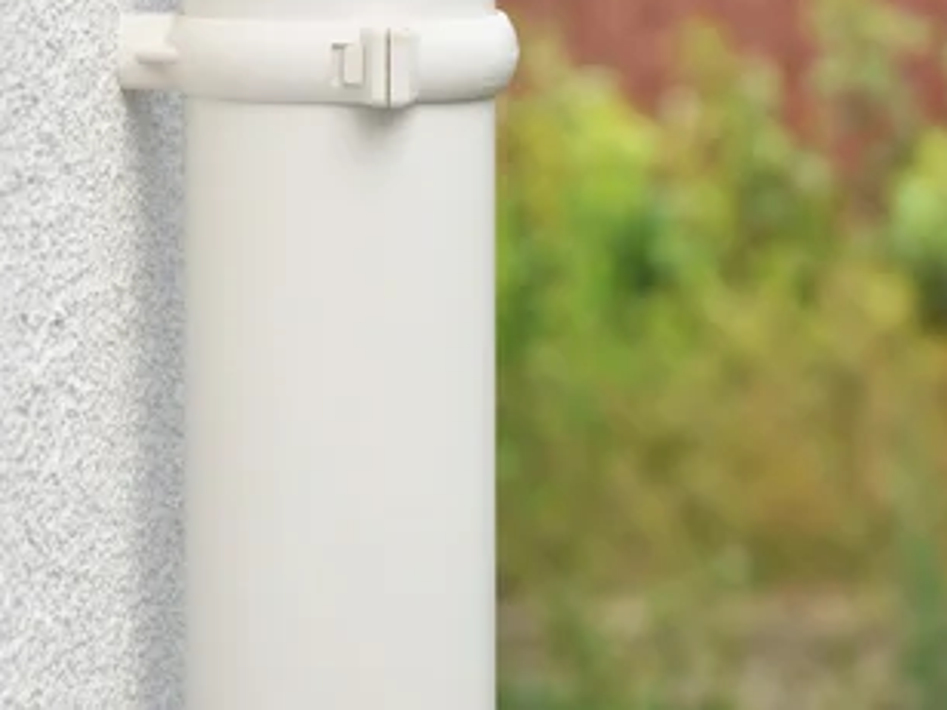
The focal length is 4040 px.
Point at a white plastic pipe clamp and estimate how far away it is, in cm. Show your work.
Pixel: (318, 59)
Opposite edges: (118, 56), (515, 63)
Apparent size = sqrt((515 - 118)^2 + (63 - 56)^2) = 397 px
Actual size ≈ 11.5 cm
Depth = focal length * actual size / apparent size = 4040 * 11.5 / 397 = 117.0 cm
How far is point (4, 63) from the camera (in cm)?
113.0
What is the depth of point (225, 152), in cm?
117.8
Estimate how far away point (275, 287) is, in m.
1.173
